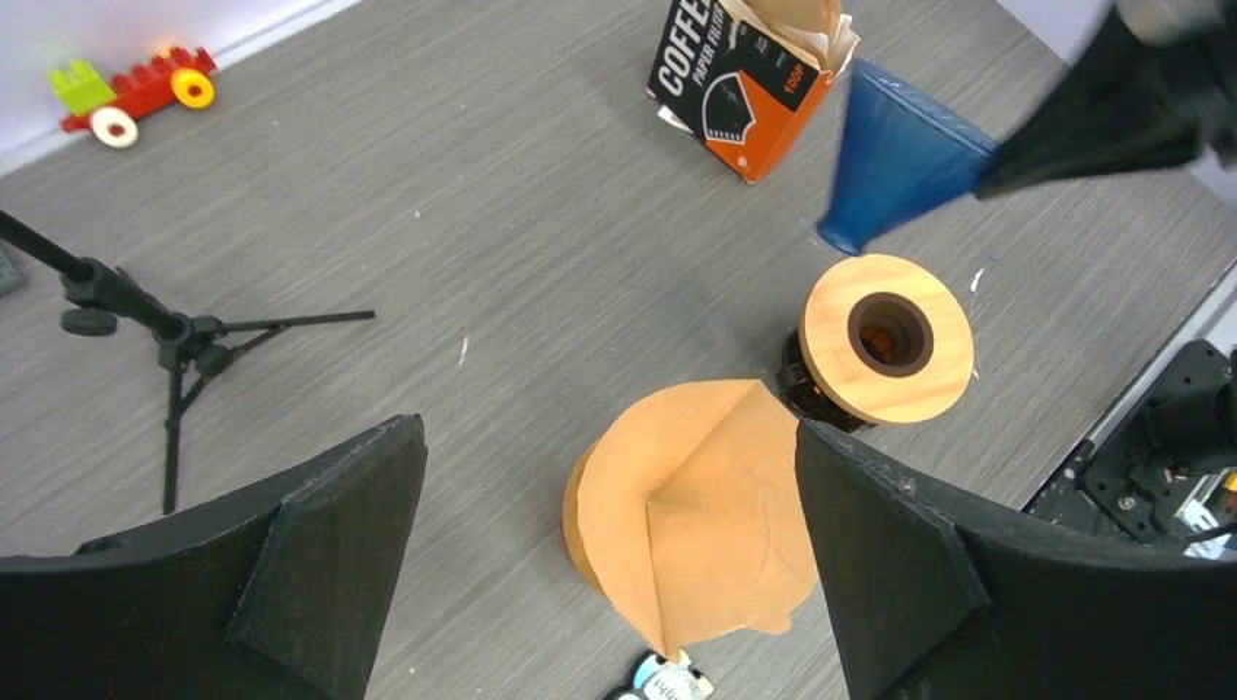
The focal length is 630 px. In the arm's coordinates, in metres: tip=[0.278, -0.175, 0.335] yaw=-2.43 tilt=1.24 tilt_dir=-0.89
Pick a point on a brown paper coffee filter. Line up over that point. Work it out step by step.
Brown paper coffee filter: pixel (689, 543)
Going straight down, the gripper lands at: (582, 491)
Gap right in the picture ≈ 0.054 m
Gap up in the picture ≈ -0.014 m
Picture right, in the arm's axes = (cos(yaw), sin(yaw)) = (cos(-2.43), sin(-2.43)) = (-0.757, -0.653)
Picture up, in the arm's axes = (-sin(yaw), cos(yaw)) = (0.653, -0.757)
Move = gap right × picture right + gap up × picture up = 0.054 × (-0.757, -0.653) + (-0.014) × (0.653, -0.757) = (-0.050, -0.025) m
New position = tip + move = (0.278, -0.175) + (-0.050, -0.025) = (0.228, -0.200) m
Distance to move = √((-0.050)² + (-0.025)²) = 0.056 m
Lined up already (within 0.02 m)? 0.056 ≥ 0.02, so no
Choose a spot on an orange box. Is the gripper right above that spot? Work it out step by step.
Orange box: pixel (744, 73)
Going straight down, the gripper lands at: (582, 491)
Gap right in the picture ≈ 0.122 m
Gap up in the picture ≈ 0.333 m
Picture right, in the arm's axes = (cos(yaw), sin(yaw)) = (cos(-2.43), sin(-2.43)) = (-0.757, -0.653)
Picture up, in the arm's axes = (-sin(yaw), cos(yaw)) = (0.653, -0.757)
Move = gap right × picture right + gap up × picture up = 0.122 × (-0.757, -0.653) + 0.333 × (0.653, -0.757) = (0.125, -0.332) m
New position = tip + move = (0.278, -0.175) + (0.125, -0.332) = (0.403, -0.507) m
Distance to move = √(0.125² + (-0.332)²) = 0.355 m
Lined up (within 0.02 m)? 0.355 ≥ 0.02, so no
